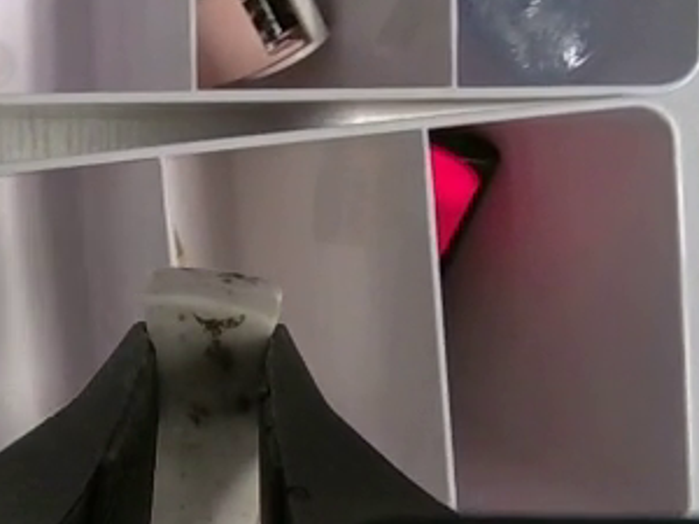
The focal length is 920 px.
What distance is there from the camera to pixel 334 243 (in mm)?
228

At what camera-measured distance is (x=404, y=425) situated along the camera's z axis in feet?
0.690

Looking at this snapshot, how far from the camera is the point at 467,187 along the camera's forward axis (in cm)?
21.9

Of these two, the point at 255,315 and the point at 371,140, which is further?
the point at 371,140

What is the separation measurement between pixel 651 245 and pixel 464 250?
2.60 inches

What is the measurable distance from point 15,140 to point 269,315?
0.153m

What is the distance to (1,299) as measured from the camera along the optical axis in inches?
10.09

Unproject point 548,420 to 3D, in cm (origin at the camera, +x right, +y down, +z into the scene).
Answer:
(5.0, 4.0, 23.8)

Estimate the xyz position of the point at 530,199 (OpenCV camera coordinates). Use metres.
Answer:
(0.045, -0.016, 0.236)

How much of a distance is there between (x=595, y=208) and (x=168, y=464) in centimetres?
12.3

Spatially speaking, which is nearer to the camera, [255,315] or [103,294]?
[255,315]

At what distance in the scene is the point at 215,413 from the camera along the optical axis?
13.8 centimetres

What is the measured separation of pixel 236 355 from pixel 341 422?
0.117 feet

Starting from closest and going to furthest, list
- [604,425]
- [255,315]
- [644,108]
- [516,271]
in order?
[255,315]
[644,108]
[604,425]
[516,271]

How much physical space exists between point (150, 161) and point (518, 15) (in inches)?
3.36

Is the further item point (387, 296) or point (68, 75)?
point (68, 75)

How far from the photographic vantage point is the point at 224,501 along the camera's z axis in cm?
14.4

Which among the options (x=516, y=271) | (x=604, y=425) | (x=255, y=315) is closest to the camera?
(x=255, y=315)

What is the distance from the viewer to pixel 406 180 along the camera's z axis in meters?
0.198

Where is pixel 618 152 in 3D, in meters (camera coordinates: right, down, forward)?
(0.059, -0.024, 0.208)

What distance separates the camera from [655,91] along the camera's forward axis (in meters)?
0.196

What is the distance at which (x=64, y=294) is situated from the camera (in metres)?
0.264

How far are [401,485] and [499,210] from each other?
0.551 ft
